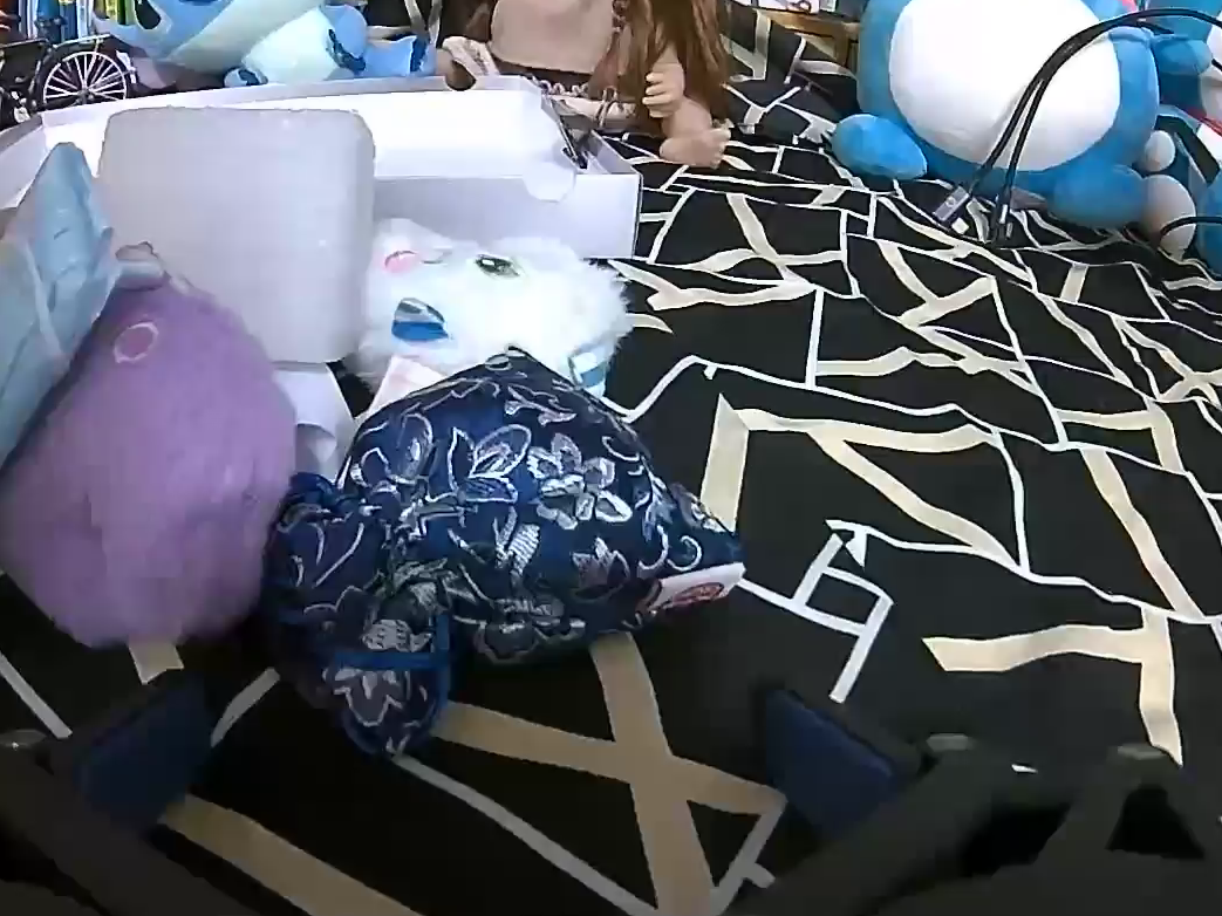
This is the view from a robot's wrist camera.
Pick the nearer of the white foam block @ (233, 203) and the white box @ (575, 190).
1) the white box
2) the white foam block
2)
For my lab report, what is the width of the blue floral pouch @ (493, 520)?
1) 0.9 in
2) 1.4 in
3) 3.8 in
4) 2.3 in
4)
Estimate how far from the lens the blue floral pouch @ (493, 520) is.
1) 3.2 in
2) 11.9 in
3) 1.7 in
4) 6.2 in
4)
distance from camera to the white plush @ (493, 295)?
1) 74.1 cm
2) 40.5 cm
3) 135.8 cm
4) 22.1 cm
4)
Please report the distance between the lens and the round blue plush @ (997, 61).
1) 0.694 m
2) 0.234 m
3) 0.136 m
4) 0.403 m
4)
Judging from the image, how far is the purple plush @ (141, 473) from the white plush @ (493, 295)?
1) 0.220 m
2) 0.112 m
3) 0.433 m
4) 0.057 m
2)
